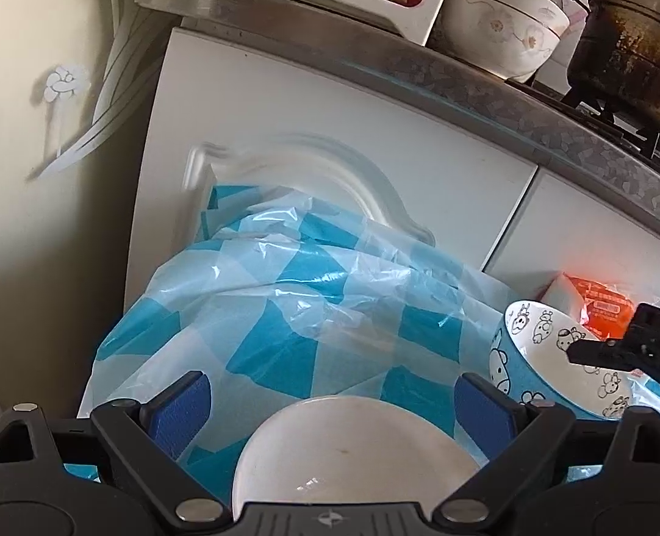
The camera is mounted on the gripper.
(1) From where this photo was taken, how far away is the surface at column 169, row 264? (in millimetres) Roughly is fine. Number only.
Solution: 278
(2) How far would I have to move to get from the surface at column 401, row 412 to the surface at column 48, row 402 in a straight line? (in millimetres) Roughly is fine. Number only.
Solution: 636
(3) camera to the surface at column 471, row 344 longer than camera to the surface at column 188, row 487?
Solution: Yep
